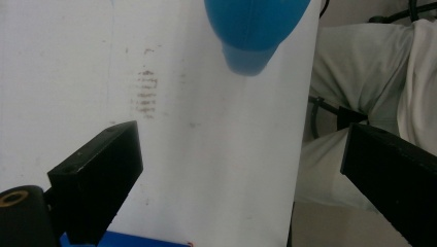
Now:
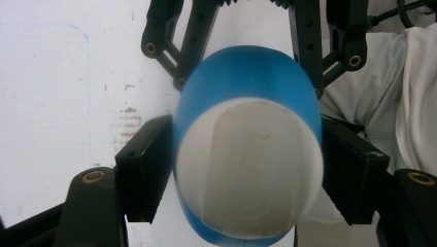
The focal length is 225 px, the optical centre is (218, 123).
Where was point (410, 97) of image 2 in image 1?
[414, 83]
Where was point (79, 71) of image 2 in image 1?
[104, 34]
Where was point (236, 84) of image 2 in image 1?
out of view
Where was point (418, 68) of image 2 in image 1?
[424, 55]
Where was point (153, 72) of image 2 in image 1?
[171, 38]
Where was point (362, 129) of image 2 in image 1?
[365, 117]
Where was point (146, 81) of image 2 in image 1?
[165, 47]
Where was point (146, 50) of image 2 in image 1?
moved
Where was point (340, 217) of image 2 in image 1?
[338, 199]
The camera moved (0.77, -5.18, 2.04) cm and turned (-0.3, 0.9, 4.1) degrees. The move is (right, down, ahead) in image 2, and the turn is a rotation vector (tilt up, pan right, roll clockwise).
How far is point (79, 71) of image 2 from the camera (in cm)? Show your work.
Match in image 1: (104, 34)
Lens distortion: small
Corrected for the turn = (104, 34) rotated by (0.3, -0.9, -4.1) degrees = (93, 40)
Shift in y = 40 - 71 = -31 px
Pixels from centre = 40 - 123 = -83 px
Depth = (focal length · move down - pixels from centre · move ahead) / shift = (225 · (-5.18) - (-83) · 2.04) / (-31) = (-1165.5 - (-169.32)) / (-31) = -996.18 / (-31) = 32.1 cm
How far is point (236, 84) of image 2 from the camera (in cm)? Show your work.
Match in image 1: out of view, so can't triangulate
Depth ≈ 6.7 cm
